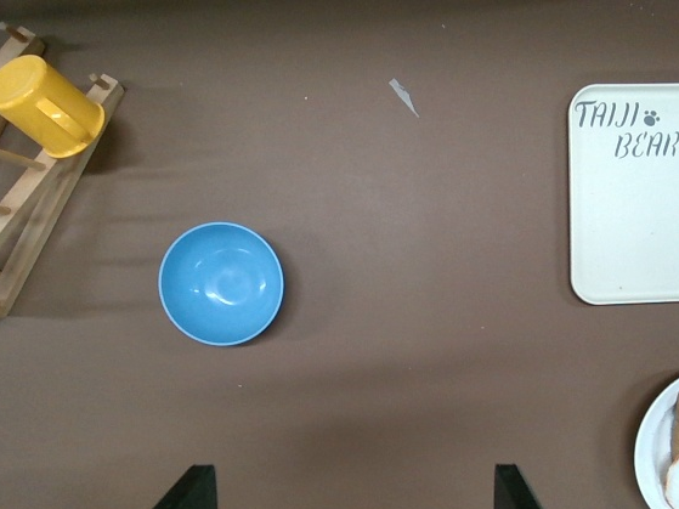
### Is the blue bowl at <219, 273> more than 70 mm wide, edge to edge? (yes/no)
yes

### From the camera, how far is the yellow mug at <35, 97>? Answer in millimetres. Tell me briefly.
Depth: 436 mm.

